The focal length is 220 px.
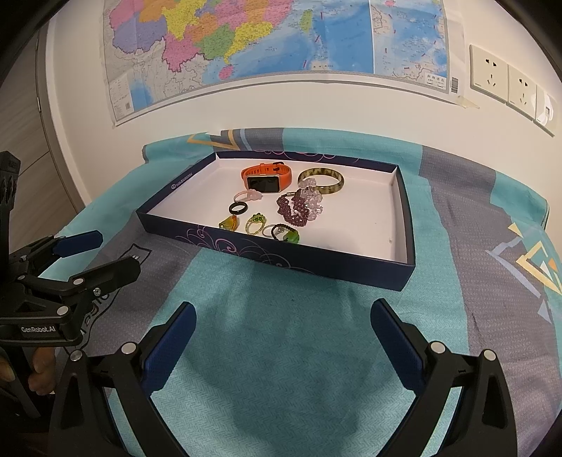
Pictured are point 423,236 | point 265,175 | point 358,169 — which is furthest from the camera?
point 358,169

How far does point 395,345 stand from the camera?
0.077 m

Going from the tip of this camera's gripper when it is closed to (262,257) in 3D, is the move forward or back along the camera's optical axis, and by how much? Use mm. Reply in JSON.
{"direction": "forward", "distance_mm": 53}

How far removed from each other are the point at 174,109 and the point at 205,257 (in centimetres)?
45.0

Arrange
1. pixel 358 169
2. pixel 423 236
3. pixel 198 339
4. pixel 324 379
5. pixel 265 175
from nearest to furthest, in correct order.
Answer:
pixel 324 379 < pixel 198 339 < pixel 423 236 < pixel 265 175 < pixel 358 169

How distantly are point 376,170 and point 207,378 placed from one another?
0.995ft

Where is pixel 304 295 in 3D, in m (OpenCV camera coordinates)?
(0.017, 0.040, 0.161)

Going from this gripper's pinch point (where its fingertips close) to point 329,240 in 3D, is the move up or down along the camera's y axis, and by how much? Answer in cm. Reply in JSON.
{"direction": "up", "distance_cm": 3.9}

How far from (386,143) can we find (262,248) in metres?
0.295

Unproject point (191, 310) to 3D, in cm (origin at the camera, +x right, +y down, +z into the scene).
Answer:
(-4.8, 3.6, 10.3)

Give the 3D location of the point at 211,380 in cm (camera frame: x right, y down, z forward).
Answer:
(-4.7, 9.1, 11.6)

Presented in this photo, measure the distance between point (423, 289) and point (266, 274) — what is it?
13.5 cm

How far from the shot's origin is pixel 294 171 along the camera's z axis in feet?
0.999

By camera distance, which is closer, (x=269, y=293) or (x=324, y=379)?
(x=324, y=379)

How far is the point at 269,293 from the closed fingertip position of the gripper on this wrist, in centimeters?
3.7

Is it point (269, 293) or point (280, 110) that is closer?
point (269, 293)

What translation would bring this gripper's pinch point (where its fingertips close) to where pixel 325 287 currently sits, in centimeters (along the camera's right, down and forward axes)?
(3.2, -0.2, 3.5)

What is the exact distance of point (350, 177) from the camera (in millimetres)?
287

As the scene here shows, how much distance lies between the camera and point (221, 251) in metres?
0.200

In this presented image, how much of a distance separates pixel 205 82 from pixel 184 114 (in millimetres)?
105

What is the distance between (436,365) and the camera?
51 mm

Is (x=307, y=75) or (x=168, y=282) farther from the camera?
(x=307, y=75)

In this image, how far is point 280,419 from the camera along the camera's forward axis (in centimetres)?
9.6

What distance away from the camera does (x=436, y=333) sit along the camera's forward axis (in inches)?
4.68

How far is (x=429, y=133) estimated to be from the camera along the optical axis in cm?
27.3

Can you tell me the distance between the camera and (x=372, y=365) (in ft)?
0.375

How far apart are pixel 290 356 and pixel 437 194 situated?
0.277 m
